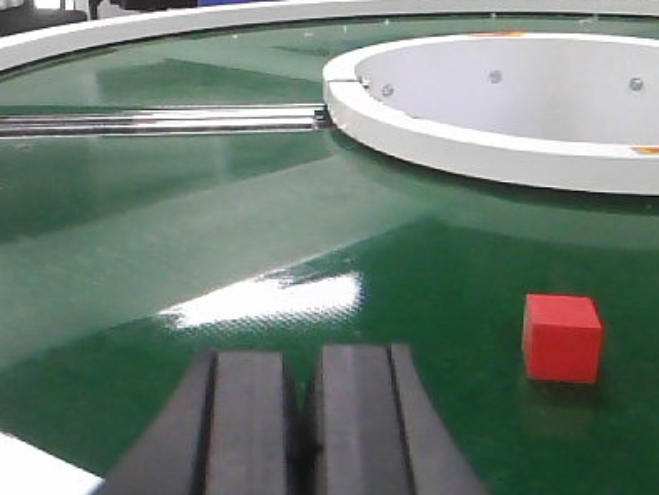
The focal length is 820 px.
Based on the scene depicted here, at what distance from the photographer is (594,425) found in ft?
1.387

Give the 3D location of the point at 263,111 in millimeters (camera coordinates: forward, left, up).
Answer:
(997, 80, 166)

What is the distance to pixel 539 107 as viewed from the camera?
4.175 ft

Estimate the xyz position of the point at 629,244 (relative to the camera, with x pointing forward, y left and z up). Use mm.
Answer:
(630, -223, 3)

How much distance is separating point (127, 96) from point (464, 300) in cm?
68.9

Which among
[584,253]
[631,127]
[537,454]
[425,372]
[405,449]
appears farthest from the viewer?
[631,127]

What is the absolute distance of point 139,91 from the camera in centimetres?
111.8

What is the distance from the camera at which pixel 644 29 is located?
5.116 ft

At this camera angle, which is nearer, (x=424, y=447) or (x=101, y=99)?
(x=424, y=447)

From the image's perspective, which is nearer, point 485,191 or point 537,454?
point 537,454

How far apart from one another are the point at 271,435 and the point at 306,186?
65.4 centimetres

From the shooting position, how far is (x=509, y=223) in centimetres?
66.9

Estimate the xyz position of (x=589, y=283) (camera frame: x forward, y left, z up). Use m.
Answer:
(0.569, -0.174, -0.024)

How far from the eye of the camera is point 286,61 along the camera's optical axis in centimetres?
131.2

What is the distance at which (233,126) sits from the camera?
3.103 feet

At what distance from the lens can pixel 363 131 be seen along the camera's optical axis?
33.23 inches

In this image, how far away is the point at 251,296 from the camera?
0.548m

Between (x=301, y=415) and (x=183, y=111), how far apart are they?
36.54 inches

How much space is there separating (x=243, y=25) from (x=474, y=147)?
1.023m

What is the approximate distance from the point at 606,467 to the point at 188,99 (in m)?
0.795

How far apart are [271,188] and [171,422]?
2.119 feet

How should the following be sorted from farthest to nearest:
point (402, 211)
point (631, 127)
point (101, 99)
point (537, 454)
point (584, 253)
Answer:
point (631, 127) → point (101, 99) → point (402, 211) → point (584, 253) → point (537, 454)

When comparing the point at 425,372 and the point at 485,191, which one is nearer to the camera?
the point at 425,372
